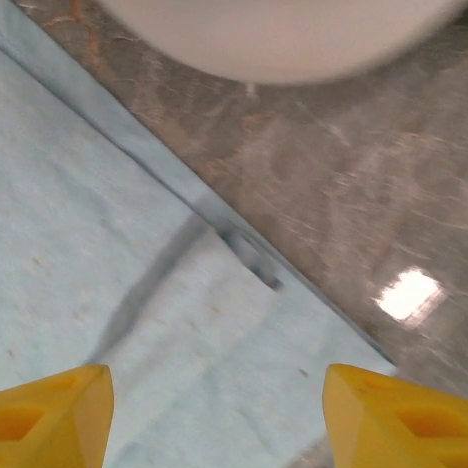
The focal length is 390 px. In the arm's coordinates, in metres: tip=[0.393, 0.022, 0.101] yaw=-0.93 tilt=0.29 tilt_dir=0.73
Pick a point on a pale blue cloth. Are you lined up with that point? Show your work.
Pale blue cloth: pixel (56, 245)
Where the gripper would land: (223, 284)
Error right in the picture ≈ -0.073 m
Error up in the picture ≈ 0.019 m
Picture right, in the arm's axes = (cos(yaw), sin(yaw)) = (cos(-0.93), sin(-0.93)) = (0.598, -0.802)
Picture up, in the arm's axes = (-sin(yaw), cos(yaw)) = (0.802, 0.598)
Move = error right × picture right + error up × picture up = -0.073 × (0.598, -0.802) + 0.019 × (0.802, 0.598) = (-0.028, 0.070) m
New position = tip + move = (0.393, 0.022) + (-0.028, 0.070) = (0.365, 0.092) m
Length of the move = √((-0.028)² + 0.070²) = 0.075 m
Lined up (within 0.02 m)? 0.075 ≥ 0.02, so no
